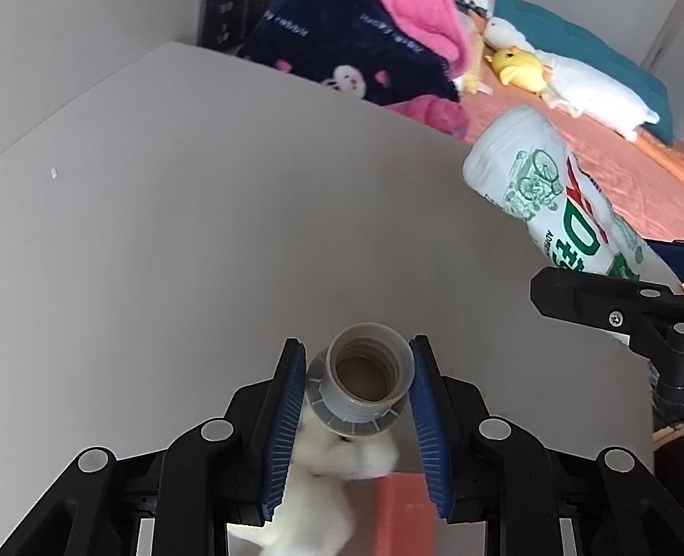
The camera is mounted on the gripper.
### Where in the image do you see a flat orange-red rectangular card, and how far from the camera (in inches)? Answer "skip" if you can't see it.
(x=402, y=548), 5.1 inches

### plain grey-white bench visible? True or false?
True.

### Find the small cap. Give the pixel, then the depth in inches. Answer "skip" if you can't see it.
(x=367, y=378), 4.9 inches

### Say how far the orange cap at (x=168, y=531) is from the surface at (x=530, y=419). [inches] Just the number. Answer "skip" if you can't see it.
skip

